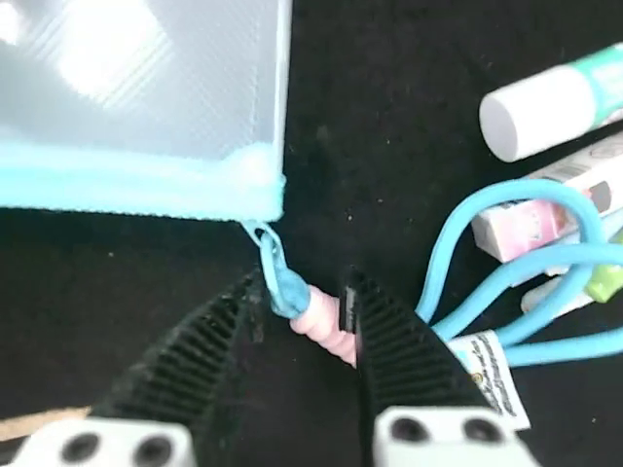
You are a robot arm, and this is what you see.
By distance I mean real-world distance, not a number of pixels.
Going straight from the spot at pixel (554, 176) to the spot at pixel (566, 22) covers 4.6 cm.
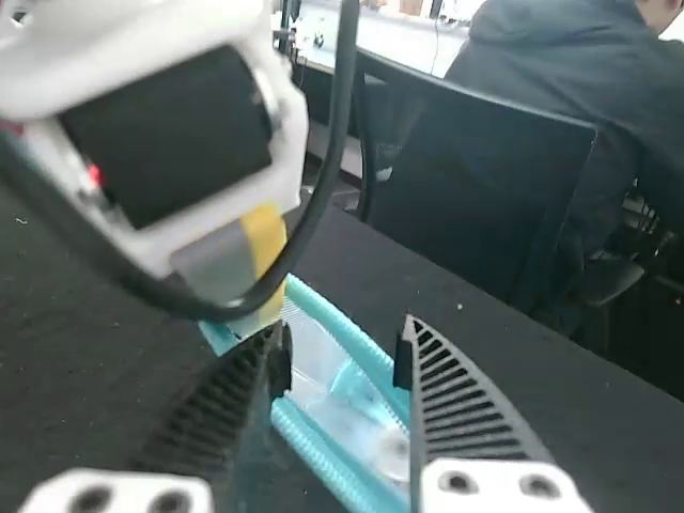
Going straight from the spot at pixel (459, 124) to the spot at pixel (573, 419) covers 45.5 cm.
